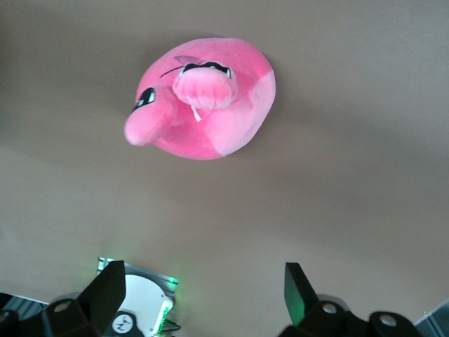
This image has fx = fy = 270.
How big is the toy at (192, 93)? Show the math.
Physical size ≈ 15.6 cm
Opposite edges: (140, 80), (267, 112)
Size in the image = √((267 - 140)² + (112 - 80)²) = 131 px
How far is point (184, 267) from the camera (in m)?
0.623
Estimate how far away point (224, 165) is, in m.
0.480
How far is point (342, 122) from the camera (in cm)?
42.4
